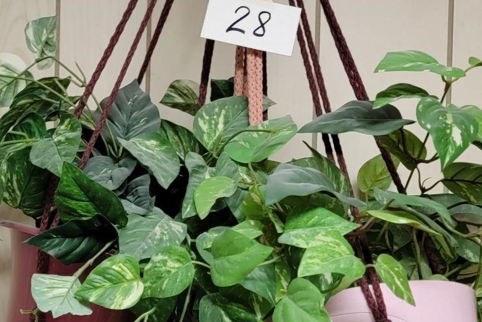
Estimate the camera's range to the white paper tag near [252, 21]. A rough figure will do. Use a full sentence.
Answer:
The camera is separated from the white paper tag near [252, 21] by 42 in.
